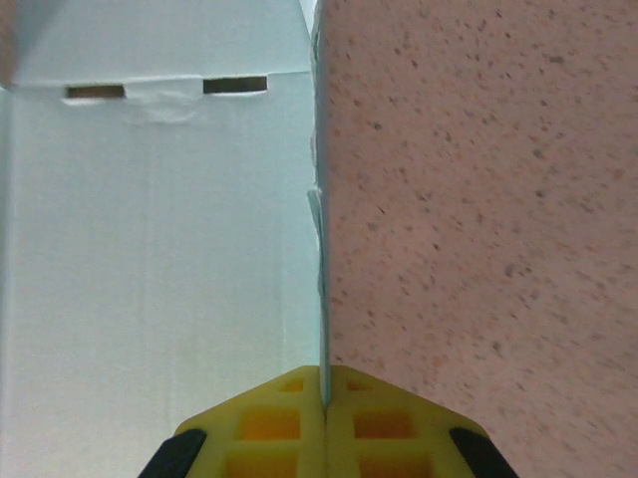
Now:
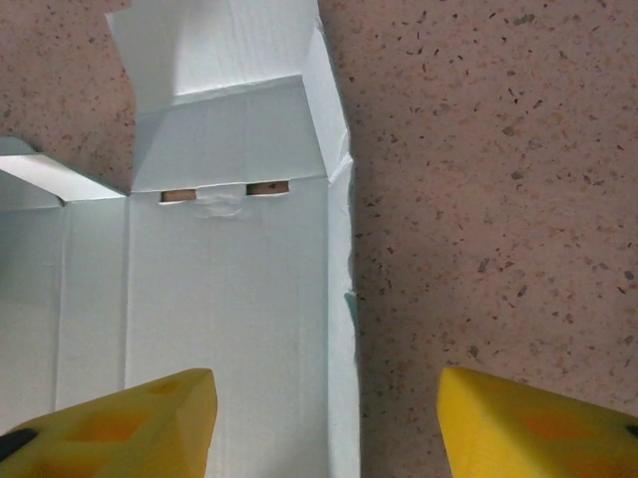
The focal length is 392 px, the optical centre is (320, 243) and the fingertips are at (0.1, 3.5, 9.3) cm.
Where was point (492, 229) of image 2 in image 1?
[519, 238]
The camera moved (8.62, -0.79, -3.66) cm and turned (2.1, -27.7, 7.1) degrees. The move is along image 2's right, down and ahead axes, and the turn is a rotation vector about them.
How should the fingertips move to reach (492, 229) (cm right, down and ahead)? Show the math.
Same point in image 1: (519, 238)
Lens distortion: small
Without the rotation = (519, 238) rotated by (-2.1, 27.7, -7.1) degrees = (868, 200)
Parallax in x = 868 - 492 = 376 px
Pixels from centre = 868 - 320 = 548 px
Depth = (focal length * move right - pixels from centre * move ahead) / parallax = (392 * 8.62 - 548 * (-3.66)) / 376 = (3379.04 - (-2005.68)) / 376 = 5384.72 / 376 = 14.3 cm
Right of the camera = (x - centre x) * depth / focal length = (492 - 320) * 14.3 / 392 = 6.3 cm
Down from the camera = (y - centre y) * depth / focal length = (229 - 243) * 14.3 / 392 = -0.5 cm
Offset = (right, down, depth) - fingertips = (6.3, -0.5, 14.3) - (0.1, 3.5, 9.3) = (6.2, -4.0, 5.0) cm
Between the fingers? no
